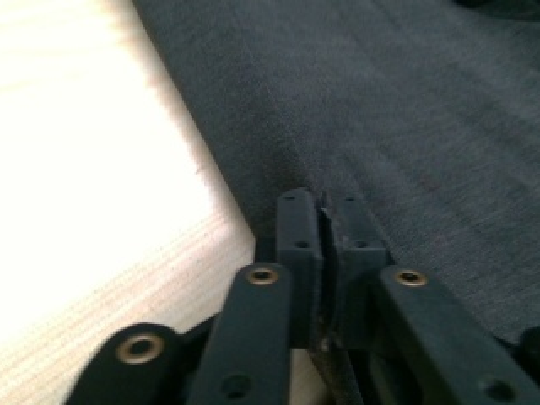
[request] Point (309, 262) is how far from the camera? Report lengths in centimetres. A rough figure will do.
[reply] Approximately 8 cm
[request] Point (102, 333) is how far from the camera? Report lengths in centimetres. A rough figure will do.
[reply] Approximately 11 cm
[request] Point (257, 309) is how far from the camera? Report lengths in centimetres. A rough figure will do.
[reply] Approximately 6 cm
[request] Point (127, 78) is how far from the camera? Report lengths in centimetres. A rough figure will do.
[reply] Approximately 15 cm
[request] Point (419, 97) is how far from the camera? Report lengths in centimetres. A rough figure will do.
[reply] Approximately 17 cm
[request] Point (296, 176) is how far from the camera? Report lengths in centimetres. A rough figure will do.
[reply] Approximately 11 cm
